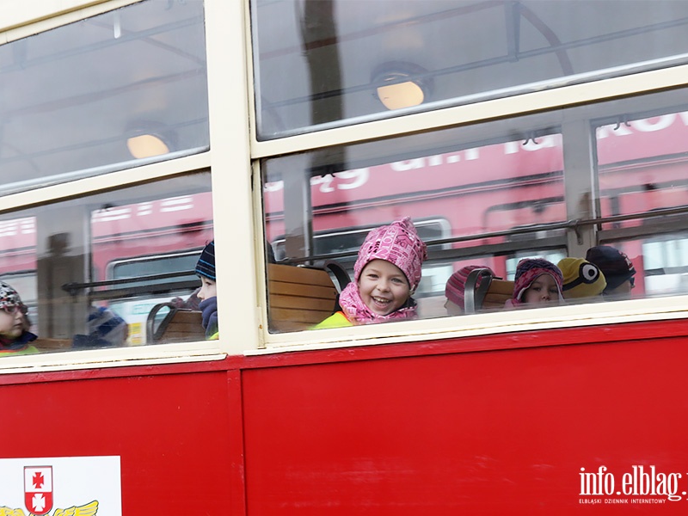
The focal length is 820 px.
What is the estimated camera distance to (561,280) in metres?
1.95

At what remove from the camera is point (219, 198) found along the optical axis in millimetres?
2041

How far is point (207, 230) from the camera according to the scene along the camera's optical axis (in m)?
2.10

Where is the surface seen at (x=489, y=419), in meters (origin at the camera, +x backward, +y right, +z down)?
(-1.72, 0.31, 0.34)

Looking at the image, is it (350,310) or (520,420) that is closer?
(520,420)

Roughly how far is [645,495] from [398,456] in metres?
0.51

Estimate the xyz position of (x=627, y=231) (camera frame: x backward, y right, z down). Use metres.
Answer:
(-1.94, 0.67, -0.06)

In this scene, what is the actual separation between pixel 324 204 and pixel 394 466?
28.3 inches

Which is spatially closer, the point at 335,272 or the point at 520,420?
the point at 520,420

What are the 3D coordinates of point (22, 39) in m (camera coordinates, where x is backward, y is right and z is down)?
(-2.39, -0.95, -0.64)

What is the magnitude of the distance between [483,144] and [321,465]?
86 cm

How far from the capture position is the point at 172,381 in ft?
6.72

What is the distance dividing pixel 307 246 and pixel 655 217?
870mm

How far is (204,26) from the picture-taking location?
2120mm

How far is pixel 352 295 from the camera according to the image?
210 centimetres

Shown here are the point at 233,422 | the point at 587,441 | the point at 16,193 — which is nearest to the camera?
the point at 587,441

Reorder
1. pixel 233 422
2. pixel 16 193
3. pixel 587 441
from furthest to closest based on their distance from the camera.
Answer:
pixel 16 193 > pixel 233 422 > pixel 587 441

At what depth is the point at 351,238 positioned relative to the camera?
2.21 metres

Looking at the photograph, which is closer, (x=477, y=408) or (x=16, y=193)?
(x=477, y=408)

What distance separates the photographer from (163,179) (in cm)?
212

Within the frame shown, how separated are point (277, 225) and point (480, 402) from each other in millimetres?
681

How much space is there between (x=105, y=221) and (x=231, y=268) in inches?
18.3

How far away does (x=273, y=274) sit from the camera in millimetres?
2044
